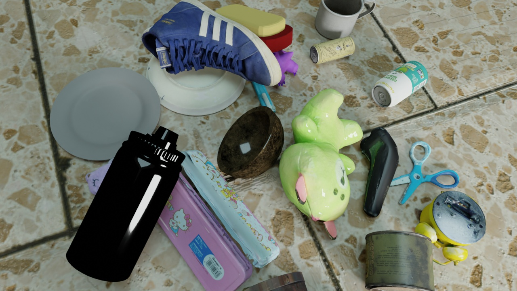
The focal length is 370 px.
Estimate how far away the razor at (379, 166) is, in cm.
61.1
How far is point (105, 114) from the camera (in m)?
0.616
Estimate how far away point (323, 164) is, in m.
0.518
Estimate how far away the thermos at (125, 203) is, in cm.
48.8
